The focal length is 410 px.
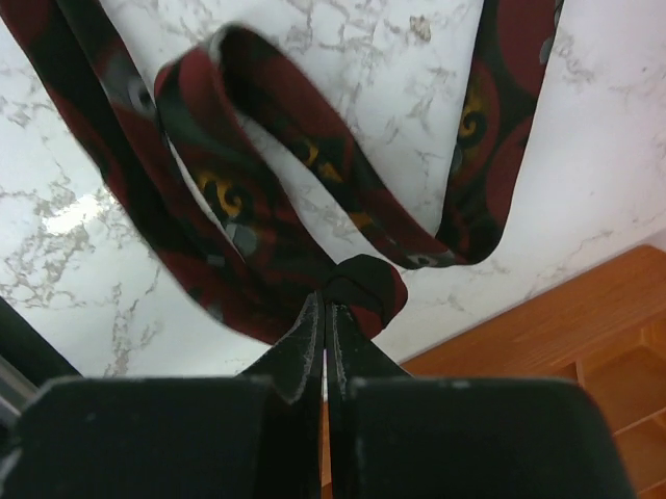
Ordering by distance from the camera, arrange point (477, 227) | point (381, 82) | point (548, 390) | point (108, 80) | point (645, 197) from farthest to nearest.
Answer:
point (645, 197) → point (477, 227) → point (381, 82) → point (108, 80) → point (548, 390)

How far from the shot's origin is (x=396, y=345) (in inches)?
9.87

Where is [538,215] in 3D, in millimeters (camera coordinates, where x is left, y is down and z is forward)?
(-119, -20, 233)

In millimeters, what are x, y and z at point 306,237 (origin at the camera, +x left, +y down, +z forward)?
(12, -6, 203)

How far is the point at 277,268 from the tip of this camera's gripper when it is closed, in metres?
0.054

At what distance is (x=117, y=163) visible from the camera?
0.562 ft

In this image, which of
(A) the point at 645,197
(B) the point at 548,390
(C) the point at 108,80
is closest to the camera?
(B) the point at 548,390

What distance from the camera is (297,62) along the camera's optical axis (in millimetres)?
174

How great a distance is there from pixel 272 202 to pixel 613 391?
0.875ft

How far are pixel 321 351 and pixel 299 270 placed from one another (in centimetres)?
10.6

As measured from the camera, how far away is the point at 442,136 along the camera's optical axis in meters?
0.201

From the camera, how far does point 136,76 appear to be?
6.36 inches

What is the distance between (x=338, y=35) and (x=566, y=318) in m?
0.198

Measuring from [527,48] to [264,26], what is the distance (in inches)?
4.60

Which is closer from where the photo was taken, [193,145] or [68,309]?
[193,145]

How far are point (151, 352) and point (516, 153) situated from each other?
0.710 feet

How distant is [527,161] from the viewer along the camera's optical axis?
217 mm

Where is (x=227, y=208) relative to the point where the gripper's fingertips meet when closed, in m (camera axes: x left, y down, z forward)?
(0.044, -0.039, 0.033)

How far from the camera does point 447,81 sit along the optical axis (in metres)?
0.191

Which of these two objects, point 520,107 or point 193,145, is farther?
point 520,107

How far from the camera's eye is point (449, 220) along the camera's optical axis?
21.9 centimetres

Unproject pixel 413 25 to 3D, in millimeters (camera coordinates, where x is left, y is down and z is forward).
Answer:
(-36, -99, 177)

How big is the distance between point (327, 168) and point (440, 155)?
6.1cm

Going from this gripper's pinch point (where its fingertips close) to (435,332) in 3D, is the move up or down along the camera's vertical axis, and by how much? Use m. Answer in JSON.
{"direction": "down", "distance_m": 0.030}

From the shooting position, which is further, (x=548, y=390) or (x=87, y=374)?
(x=87, y=374)

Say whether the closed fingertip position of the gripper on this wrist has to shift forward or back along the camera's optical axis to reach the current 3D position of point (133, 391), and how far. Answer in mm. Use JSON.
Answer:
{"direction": "back", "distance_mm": 116}

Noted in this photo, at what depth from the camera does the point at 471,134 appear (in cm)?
20.1
